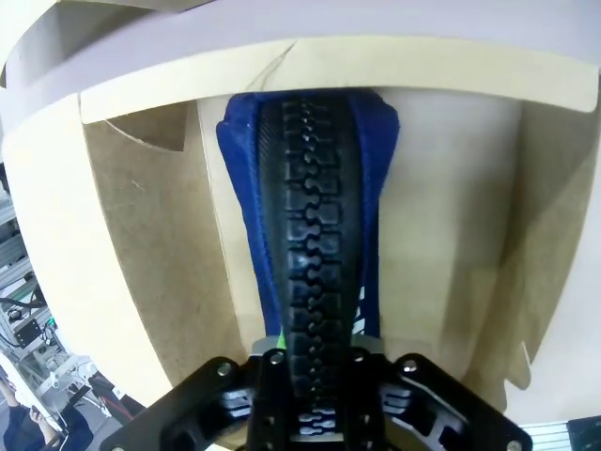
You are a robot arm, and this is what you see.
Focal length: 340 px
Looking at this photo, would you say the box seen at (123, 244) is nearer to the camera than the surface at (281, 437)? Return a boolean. false
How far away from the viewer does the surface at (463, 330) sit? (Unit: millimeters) 199 mm
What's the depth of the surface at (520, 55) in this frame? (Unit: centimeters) 6.5 cm
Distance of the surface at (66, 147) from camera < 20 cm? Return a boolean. true
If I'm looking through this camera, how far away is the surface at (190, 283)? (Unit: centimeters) 19.6 cm
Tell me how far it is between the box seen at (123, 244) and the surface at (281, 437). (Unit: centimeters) 11.8 cm
